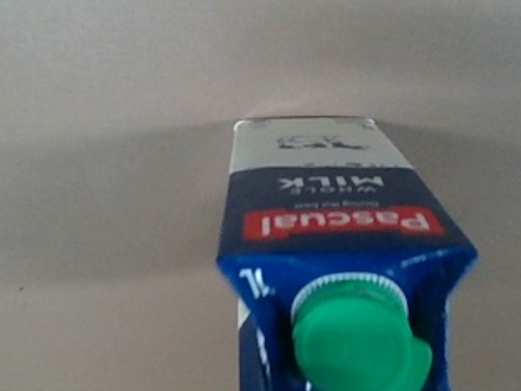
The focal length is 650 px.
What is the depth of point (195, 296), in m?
0.381
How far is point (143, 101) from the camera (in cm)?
34.2
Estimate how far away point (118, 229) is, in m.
0.364
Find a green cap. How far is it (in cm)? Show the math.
Pixel: (359, 354)
Edges: (294, 339), (421, 339)
Span in pixels = 421 − 294 = 127 px
True span ≈ 3.3 cm
Depth = focal length × true span ÷ span in pixels = 650 × 3.3 ÷ 127 = 16.9 cm
